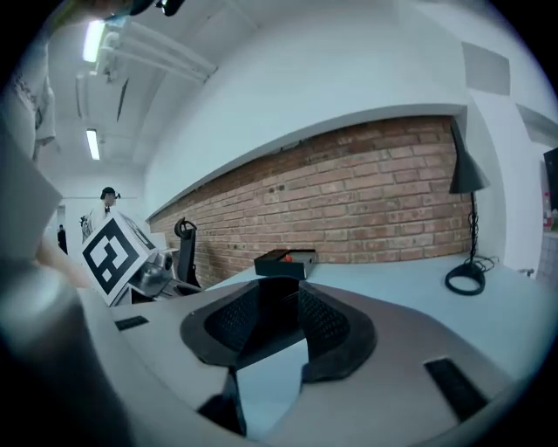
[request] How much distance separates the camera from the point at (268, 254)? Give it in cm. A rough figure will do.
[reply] 70 centimetres
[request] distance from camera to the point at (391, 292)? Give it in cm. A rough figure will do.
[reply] 31 centimetres
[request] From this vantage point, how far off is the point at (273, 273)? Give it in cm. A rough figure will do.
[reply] 57 centimetres
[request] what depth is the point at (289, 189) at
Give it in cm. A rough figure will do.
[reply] 74 centimetres
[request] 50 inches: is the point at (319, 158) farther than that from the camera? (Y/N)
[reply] N
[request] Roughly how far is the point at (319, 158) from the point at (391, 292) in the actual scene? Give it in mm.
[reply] 661 millimetres
